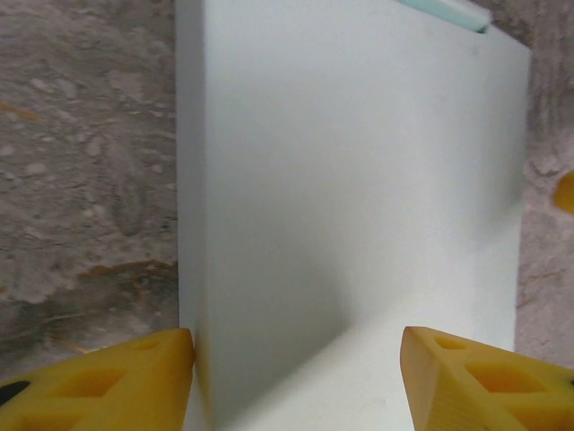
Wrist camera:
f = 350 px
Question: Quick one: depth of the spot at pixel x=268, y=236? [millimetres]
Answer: 90 mm.

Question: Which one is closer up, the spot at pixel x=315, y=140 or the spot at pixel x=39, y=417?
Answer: The spot at pixel x=39, y=417.

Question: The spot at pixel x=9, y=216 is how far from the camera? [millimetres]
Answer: 93 mm.

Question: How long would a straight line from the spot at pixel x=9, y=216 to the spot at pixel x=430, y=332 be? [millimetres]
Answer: 113 mm.

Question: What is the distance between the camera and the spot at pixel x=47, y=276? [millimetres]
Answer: 99 mm.

